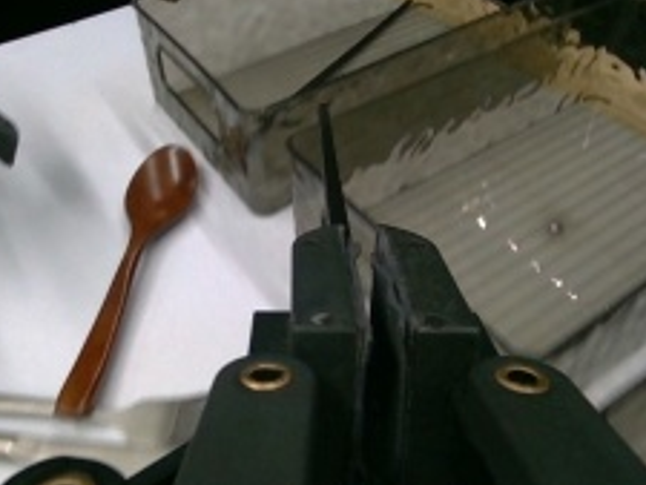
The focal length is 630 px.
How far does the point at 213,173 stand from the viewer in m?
0.39

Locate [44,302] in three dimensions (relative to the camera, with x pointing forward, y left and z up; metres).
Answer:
(0.325, 0.148, -0.032)

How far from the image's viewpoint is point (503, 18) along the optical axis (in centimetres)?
38.0

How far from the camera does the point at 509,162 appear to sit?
15.51 inches

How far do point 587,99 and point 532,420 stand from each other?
423 mm

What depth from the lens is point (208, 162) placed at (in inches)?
15.70

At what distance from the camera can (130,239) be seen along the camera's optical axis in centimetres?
33.8

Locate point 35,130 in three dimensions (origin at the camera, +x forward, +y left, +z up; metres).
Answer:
(0.427, 0.202, 0.079)

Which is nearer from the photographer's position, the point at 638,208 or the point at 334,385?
the point at 334,385

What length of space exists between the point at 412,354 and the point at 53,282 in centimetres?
30.5

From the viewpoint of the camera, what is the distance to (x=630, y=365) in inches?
11.50

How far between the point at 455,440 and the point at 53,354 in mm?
274

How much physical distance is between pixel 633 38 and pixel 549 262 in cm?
17.3

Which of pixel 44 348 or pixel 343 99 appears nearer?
pixel 44 348

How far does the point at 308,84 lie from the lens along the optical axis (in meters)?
0.46

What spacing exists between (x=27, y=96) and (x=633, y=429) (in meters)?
0.44

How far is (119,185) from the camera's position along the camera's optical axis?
387mm

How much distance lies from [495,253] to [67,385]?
22.5cm

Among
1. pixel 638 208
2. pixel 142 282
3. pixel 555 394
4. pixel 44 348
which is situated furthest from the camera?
pixel 638 208

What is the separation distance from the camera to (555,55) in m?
0.39

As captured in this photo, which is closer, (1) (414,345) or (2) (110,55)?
(1) (414,345)

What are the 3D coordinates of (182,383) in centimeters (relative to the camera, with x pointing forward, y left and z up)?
(29.1, 6.6, -6.6)

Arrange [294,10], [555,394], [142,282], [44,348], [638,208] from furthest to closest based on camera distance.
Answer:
[294,10] > [638,208] > [142,282] > [44,348] > [555,394]
